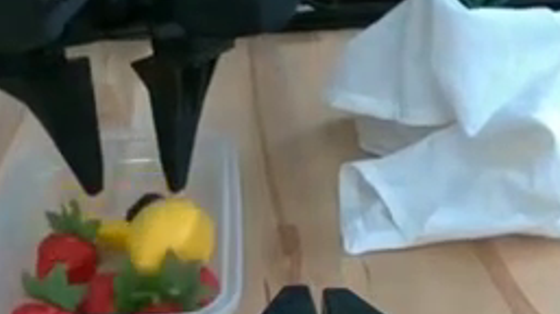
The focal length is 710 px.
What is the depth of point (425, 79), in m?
0.419
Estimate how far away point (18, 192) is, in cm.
37.4
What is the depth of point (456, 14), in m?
0.393
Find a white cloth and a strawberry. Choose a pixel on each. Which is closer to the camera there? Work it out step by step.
White cloth: pixel (504, 99), depth ≈ 39.6 cm
Strawberry: pixel (68, 249), depth ≈ 34.7 cm
Comparison: 34.7 < 39.6
Closer to the camera: strawberry
